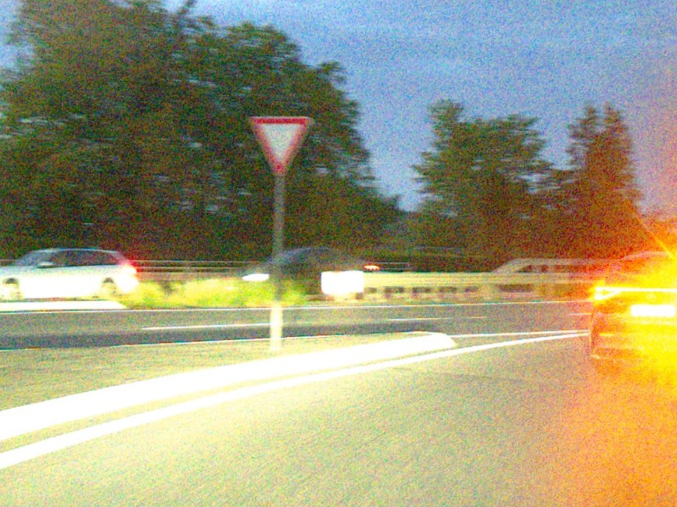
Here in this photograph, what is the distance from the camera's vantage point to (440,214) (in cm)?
7840

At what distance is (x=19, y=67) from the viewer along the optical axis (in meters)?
57.8

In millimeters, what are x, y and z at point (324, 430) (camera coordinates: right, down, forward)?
(-124, 1473, 10552)

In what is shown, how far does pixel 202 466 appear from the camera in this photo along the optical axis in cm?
855

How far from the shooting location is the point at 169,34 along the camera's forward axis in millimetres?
55719

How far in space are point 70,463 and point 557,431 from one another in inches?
179

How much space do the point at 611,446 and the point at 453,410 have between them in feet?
7.22

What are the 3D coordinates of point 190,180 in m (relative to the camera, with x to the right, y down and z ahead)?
(-6.13, -2.88, 49.98)

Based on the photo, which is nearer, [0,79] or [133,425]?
[133,425]

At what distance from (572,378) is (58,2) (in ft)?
135

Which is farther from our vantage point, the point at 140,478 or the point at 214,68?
the point at 214,68

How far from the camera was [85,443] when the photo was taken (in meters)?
9.44

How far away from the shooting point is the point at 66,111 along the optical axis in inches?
1904

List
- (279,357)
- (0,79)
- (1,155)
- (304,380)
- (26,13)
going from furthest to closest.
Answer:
(0,79)
(26,13)
(1,155)
(279,357)
(304,380)

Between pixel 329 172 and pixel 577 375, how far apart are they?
43.1 metres

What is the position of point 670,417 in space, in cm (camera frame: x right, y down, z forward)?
(333, 157, 1219)

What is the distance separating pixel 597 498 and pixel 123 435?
12.9ft

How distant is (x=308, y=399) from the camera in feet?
41.4

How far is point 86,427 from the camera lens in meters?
10.2

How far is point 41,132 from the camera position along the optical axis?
170 feet

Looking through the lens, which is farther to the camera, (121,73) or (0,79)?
(0,79)

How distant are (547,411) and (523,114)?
218 feet

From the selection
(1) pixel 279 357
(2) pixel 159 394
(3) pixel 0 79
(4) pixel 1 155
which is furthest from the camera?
(3) pixel 0 79
